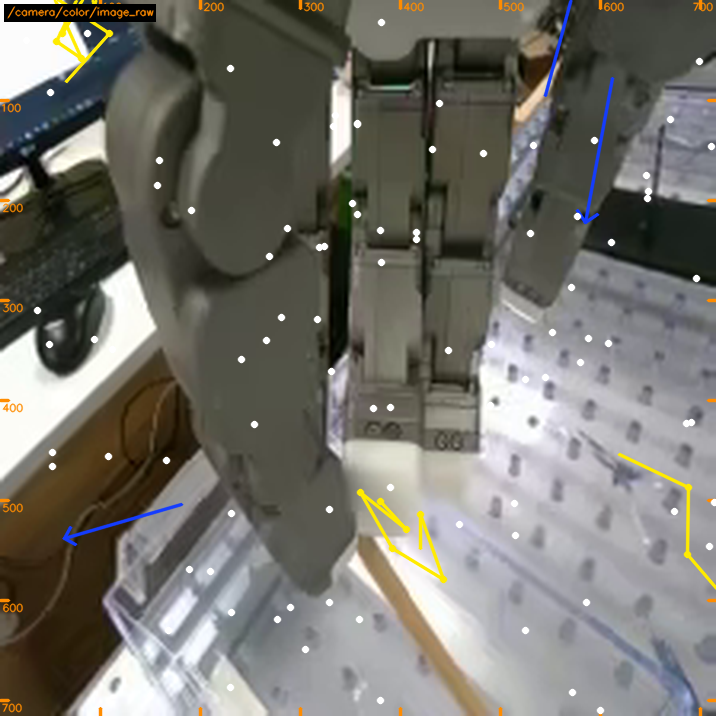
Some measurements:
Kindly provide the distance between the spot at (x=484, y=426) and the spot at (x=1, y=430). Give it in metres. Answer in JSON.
{"result_m": 0.494}
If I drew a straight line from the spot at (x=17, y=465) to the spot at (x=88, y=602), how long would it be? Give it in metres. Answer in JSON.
{"result_m": 0.935}
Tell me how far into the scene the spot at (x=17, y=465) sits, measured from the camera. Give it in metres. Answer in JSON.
{"result_m": 0.430}
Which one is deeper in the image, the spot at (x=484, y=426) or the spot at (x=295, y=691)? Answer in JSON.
{"result": "spot at (x=484, y=426)"}
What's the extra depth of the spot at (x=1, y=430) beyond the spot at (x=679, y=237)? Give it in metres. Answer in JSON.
{"result_m": 0.131}
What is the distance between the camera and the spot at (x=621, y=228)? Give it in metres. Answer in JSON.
{"result_m": 0.349}
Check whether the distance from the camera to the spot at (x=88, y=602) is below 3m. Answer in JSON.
{"result": true}
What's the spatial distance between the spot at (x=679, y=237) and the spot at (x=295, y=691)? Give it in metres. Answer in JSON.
{"result_m": 0.353}
